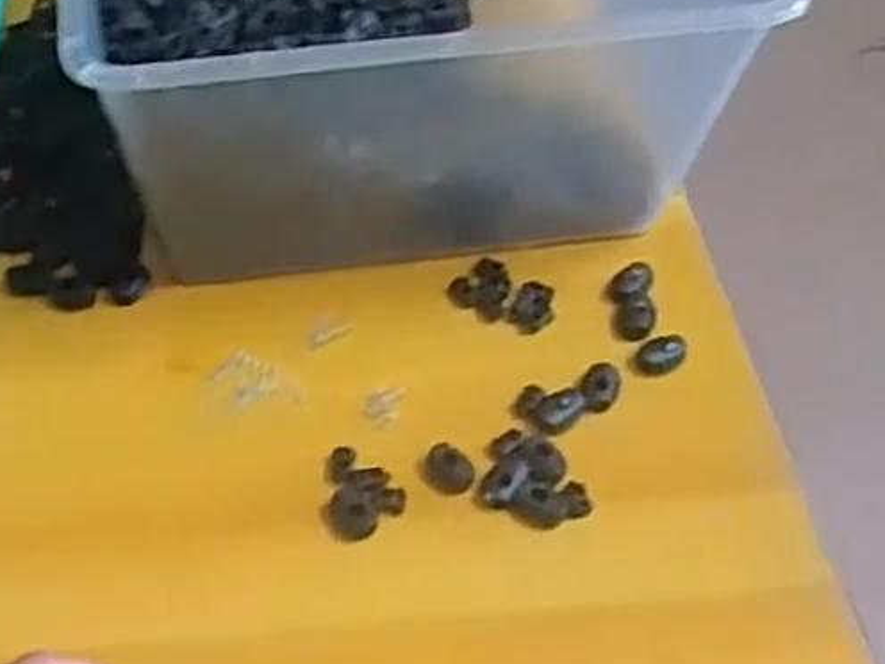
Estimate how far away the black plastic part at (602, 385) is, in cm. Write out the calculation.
Opposite edges: (600, 362), (600, 414)
Real size ≈ 2.3 cm
Size in the image = 414 - 362 = 52 px
Focal length ≈ 1230 px
Depth = focal length · real size / size in the image = 1230 · 2.3 / 52 = 54.4 cm
